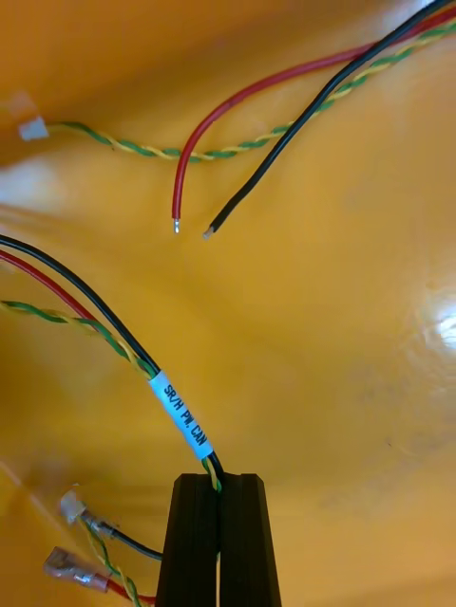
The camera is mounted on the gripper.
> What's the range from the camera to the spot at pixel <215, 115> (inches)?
3 in
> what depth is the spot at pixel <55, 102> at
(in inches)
3 in
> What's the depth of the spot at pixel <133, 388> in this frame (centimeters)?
12 cm
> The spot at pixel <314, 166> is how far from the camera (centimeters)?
9 cm
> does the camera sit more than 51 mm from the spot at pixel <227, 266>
Yes
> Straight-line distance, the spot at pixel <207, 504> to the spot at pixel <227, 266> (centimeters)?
6 cm
